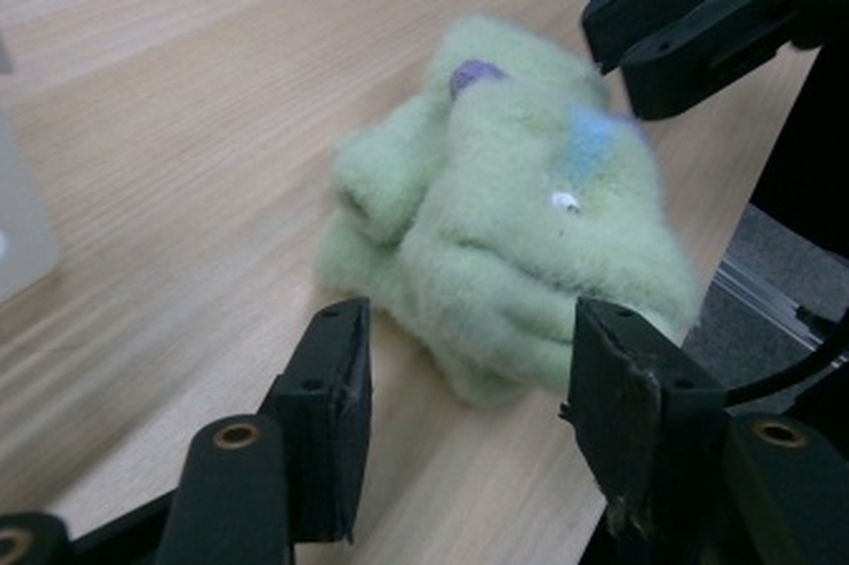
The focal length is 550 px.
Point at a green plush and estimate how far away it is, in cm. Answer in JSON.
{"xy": [501, 219], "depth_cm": 11.8}
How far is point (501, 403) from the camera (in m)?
0.143
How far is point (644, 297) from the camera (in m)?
0.115
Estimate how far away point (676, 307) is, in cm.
11.4
